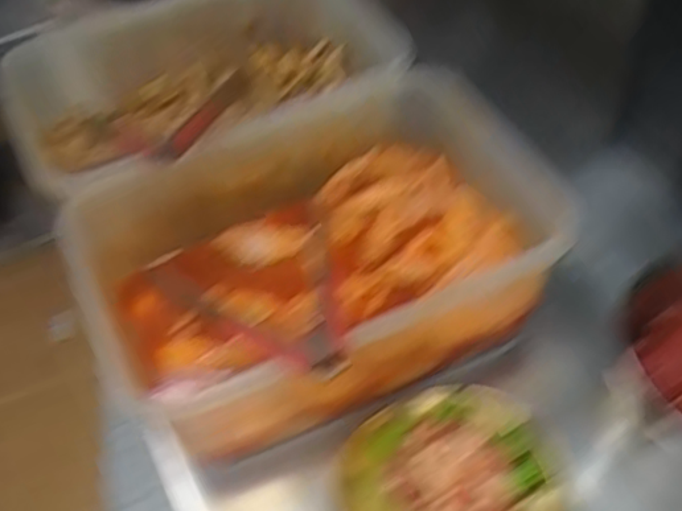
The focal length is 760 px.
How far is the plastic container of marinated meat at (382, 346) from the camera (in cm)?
62.1
